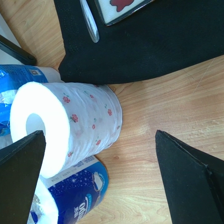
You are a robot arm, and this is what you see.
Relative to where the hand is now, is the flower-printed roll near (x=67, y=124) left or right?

Left.

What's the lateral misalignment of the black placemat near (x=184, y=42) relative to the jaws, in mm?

Right 93mm.

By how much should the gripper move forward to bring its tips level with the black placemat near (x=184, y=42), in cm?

11.7cm.

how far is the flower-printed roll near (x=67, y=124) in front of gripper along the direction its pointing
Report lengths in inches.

1.5in.

